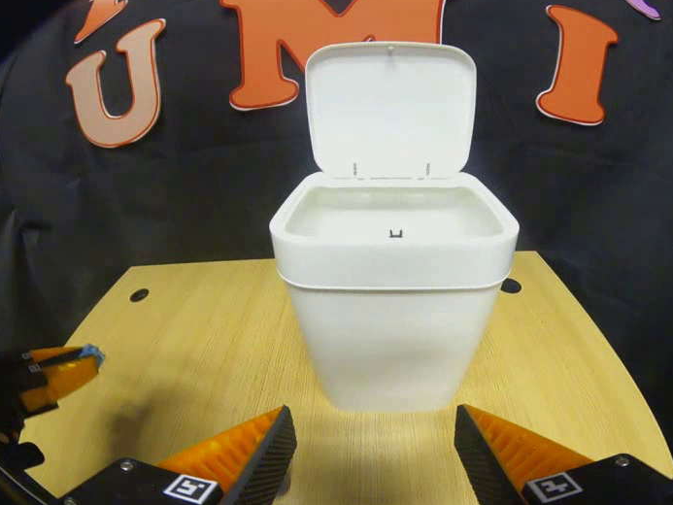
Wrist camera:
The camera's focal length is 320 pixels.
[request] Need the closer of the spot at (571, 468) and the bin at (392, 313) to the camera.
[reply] It looks like the spot at (571, 468) is nearer.
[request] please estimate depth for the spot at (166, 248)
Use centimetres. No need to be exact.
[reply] Somewhere near 67 centimetres.
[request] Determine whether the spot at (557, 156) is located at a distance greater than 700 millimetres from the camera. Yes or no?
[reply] No
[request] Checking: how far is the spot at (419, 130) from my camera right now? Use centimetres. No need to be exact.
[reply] It's roughly 33 centimetres from the lens.
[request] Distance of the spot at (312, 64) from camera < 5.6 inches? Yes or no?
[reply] No
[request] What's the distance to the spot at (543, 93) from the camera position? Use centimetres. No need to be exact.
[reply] The spot at (543, 93) sits about 36 centimetres away.
